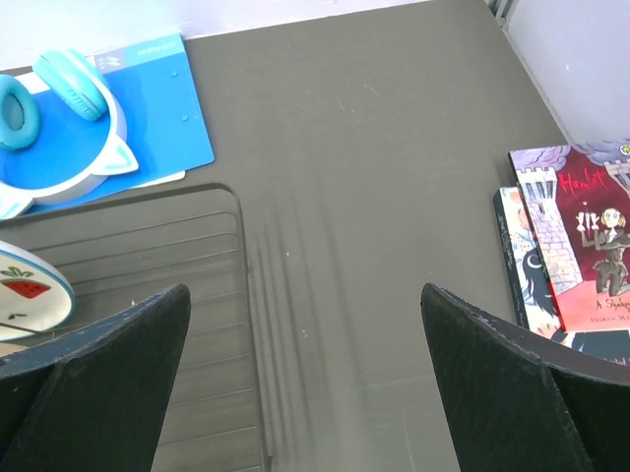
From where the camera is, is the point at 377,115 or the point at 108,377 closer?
the point at 108,377

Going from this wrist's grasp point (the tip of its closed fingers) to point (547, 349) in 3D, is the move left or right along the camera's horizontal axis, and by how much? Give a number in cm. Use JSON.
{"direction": "right", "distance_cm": 5.6}

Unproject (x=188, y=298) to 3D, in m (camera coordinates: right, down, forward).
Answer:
(-0.049, 0.023, 0.149)

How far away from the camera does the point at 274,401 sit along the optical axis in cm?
35.1

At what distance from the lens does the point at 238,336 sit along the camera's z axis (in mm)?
379

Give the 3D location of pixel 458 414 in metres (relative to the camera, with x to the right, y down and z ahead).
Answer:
(0.042, 0.052, 0.113)

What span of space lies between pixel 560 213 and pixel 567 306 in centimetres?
9.5

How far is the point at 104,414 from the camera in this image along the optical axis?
87 mm

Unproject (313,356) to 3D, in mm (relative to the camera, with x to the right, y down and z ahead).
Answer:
(-1, 111, 366)

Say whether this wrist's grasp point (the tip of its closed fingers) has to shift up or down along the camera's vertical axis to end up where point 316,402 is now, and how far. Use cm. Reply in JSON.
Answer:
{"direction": "down", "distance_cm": 12.8}

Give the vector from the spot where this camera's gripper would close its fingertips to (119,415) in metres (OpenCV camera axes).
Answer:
(-0.044, 0.023, -0.055)

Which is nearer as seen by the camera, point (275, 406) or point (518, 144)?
point (275, 406)

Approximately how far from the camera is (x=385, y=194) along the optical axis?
1.439ft

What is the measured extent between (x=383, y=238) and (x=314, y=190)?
0.320 ft

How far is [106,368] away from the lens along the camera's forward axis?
88 millimetres

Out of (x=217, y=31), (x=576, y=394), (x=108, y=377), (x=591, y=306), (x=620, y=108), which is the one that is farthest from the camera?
(x=217, y=31)

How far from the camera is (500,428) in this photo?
0.088 meters

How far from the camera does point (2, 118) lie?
0.447 m

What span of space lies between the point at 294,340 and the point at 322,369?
3.8 centimetres

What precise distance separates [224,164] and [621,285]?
16.85 inches

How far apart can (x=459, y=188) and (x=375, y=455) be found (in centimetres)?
28.9

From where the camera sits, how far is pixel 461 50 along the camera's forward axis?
0.532 metres

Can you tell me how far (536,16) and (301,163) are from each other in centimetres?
40.0

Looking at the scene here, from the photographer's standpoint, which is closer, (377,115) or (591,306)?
(591,306)

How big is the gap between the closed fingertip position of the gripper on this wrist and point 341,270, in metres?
0.255

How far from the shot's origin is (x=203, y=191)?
17.86 inches

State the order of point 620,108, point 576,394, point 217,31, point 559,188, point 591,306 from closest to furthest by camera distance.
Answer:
point 576,394, point 591,306, point 559,188, point 620,108, point 217,31
